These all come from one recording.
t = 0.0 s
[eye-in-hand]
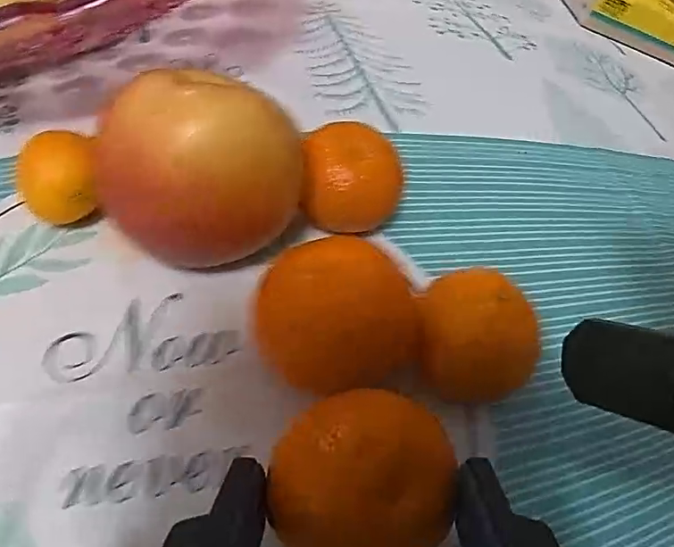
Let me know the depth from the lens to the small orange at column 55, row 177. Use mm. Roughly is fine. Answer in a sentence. The distance from the camera to the small orange at column 55, row 177 is 158 millimeters.
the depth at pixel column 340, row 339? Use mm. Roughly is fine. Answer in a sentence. Pixel column 340, row 339 lies at roughly 134 millimeters from the camera.
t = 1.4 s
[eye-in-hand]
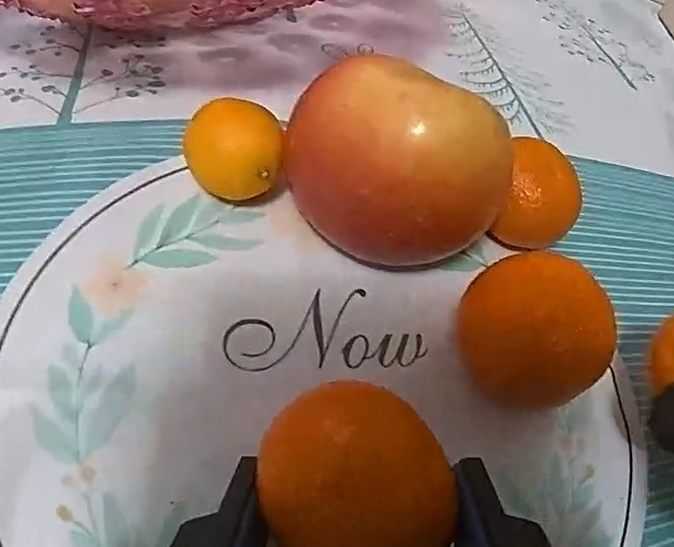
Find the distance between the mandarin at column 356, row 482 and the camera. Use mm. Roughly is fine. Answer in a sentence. Relative to the camera, the mandarin at column 356, row 482 sits at a depth of 88 millimeters.
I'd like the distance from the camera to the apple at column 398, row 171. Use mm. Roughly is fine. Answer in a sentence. The apple at column 398, row 171 is at a depth of 134 millimeters.
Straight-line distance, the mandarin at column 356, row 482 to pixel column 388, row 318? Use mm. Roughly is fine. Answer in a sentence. Measured point to point, the mandarin at column 356, row 482 and pixel column 388, row 318 are 78 millimeters apart.
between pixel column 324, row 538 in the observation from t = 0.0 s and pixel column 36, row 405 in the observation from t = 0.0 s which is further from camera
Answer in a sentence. Of pixel column 324, row 538 in the observation from t = 0.0 s and pixel column 36, row 405 in the observation from t = 0.0 s, the more remote from the camera is pixel column 36, row 405 in the observation from t = 0.0 s.
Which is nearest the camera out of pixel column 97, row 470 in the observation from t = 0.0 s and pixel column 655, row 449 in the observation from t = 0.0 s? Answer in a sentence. Comparing pixel column 97, row 470 in the observation from t = 0.0 s with pixel column 655, row 449 in the observation from t = 0.0 s, the nearer to the camera is pixel column 97, row 470 in the observation from t = 0.0 s.
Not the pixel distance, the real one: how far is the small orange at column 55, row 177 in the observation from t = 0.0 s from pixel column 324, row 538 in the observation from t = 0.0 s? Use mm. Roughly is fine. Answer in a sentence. The Euclidean distance from the small orange at column 55, row 177 in the observation from t = 0.0 s to pixel column 324, row 538 in the observation from t = 0.0 s measures 137 millimeters.
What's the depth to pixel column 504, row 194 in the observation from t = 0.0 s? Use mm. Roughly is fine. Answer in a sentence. The distance between the lens and pixel column 504, row 194 in the observation from t = 0.0 s is 234 millimeters.
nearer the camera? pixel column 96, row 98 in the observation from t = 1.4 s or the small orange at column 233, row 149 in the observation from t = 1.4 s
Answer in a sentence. Between the small orange at column 233, row 149 in the observation from t = 1.4 s and pixel column 96, row 98 in the observation from t = 1.4 s, the nearer to the camera turns out to be the small orange at column 233, row 149 in the observation from t = 1.4 s.
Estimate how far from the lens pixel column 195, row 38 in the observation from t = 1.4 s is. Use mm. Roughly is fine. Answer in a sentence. The z-distance from the camera to pixel column 195, row 38 in the observation from t = 1.4 s is 238 millimeters.
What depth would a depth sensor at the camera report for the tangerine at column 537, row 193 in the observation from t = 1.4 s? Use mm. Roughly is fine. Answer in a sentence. Seen from the camera, the tangerine at column 537, row 193 in the observation from t = 1.4 s lies at a depth of 169 millimeters.
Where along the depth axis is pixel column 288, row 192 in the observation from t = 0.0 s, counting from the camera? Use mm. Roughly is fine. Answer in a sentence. Seen from the camera, pixel column 288, row 192 in the observation from t = 0.0 s lies at a depth of 156 millimeters.
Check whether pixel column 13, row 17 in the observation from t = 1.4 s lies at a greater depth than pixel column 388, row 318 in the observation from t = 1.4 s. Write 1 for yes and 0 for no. 1
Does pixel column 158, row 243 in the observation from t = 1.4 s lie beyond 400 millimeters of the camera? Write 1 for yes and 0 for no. 0
